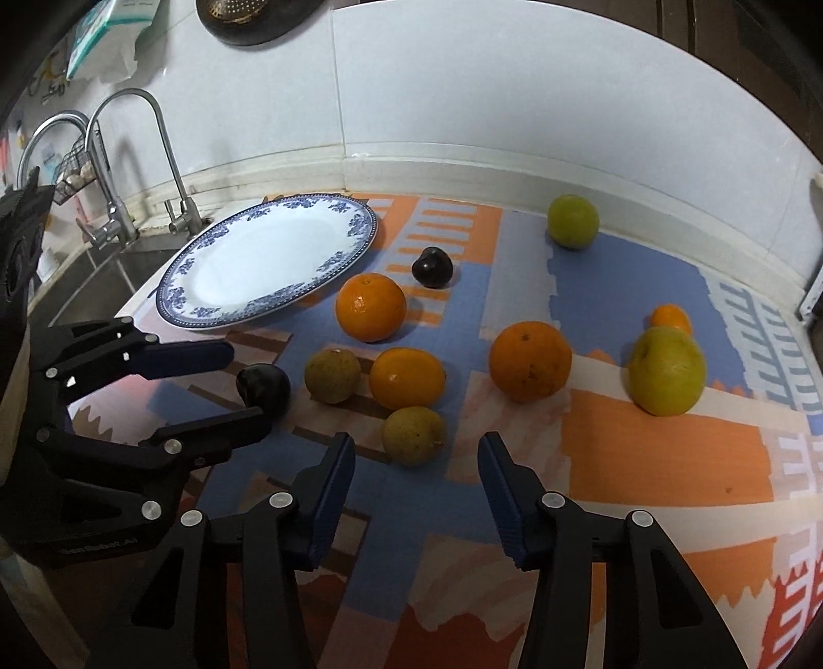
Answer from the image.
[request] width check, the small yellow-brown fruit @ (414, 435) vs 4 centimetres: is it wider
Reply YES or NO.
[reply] NO
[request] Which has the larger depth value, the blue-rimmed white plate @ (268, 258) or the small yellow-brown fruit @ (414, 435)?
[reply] the blue-rimmed white plate
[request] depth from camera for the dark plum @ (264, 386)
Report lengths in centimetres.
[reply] 14.0 centimetres
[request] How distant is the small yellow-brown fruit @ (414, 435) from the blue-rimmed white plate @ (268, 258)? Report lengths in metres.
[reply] 0.219 metres
